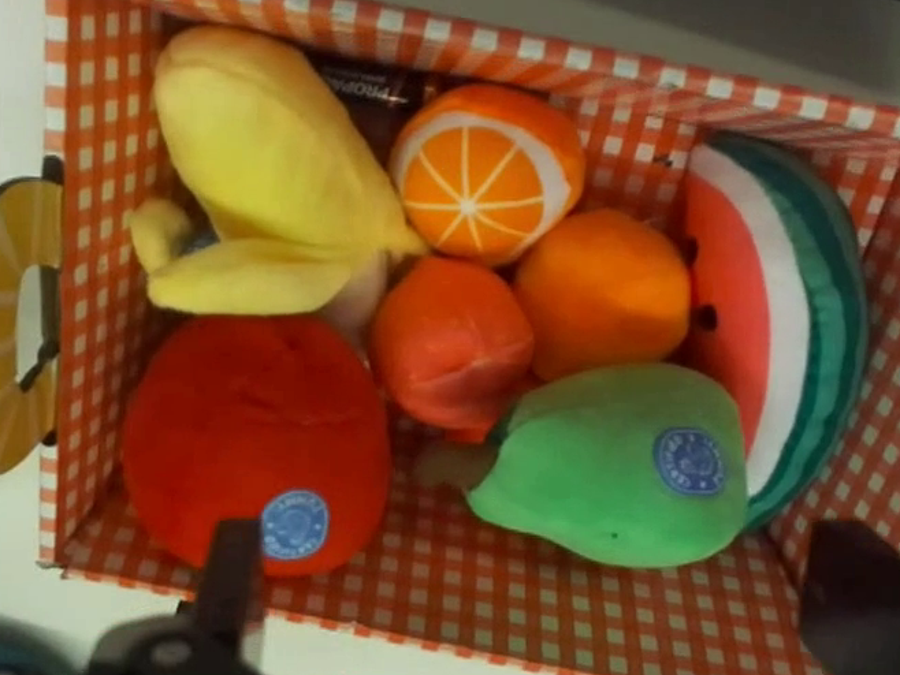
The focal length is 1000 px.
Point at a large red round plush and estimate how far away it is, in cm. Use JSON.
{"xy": [253, 424], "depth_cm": 26.7}
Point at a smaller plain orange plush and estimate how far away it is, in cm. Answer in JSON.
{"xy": [599, 283], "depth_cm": 29.7}
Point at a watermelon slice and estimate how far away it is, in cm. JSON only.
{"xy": [776, 342], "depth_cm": 28.4}
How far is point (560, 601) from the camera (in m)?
0.321
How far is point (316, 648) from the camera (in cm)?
45.3
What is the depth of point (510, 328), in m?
0.290
